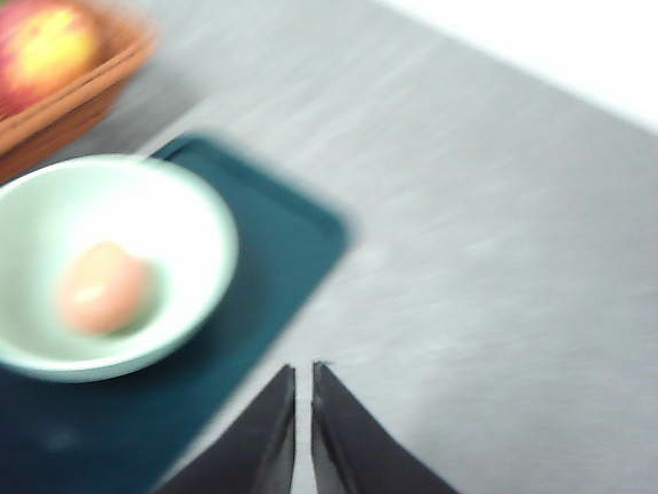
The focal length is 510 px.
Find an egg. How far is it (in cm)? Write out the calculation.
Pixel: (104, 282)
Endpoints: (76, 330), (128, 252)
Size in the image = √((128 - 76)² + (330 - 252)²) = 94 px
Actual size ≈ 4.9 cm
Distance = focal length × actual size / size in the image = 510 × 4.9 / 94 = 26.6 cm
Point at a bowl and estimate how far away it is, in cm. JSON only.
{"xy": [5, 256], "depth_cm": 28.1}
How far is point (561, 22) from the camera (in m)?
0.521
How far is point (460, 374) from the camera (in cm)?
32.8
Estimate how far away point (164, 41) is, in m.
0.481
